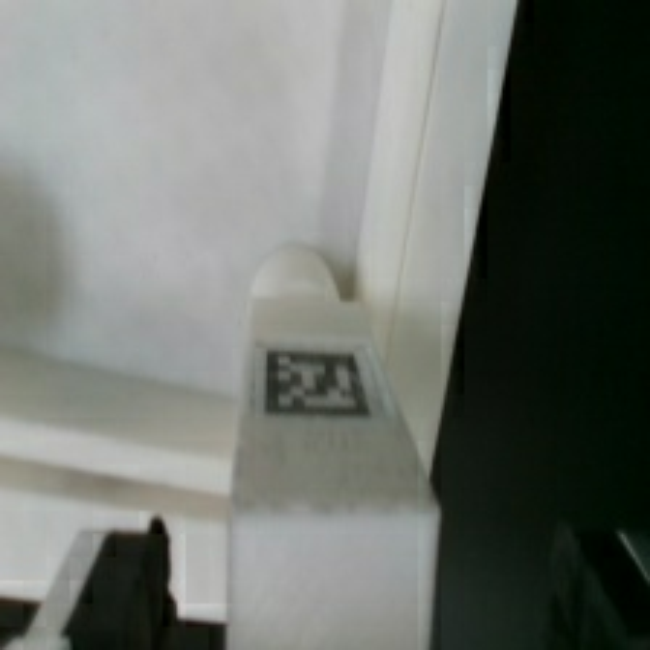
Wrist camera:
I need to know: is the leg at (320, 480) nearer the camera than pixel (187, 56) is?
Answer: yes
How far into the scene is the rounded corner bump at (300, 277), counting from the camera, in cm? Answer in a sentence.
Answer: The camera is separated from the rounded corner bump at (300, 277) by 14.1 cm.
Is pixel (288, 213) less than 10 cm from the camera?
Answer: no
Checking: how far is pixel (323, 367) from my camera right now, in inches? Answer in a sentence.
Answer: The camera sees pixel (323, 367) at a depth of 3.9 in.
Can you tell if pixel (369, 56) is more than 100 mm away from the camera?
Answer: yes
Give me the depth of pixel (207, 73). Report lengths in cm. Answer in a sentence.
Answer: Relative to the camera, pixel (207, 73) sits at a depth of 14.0 cm.
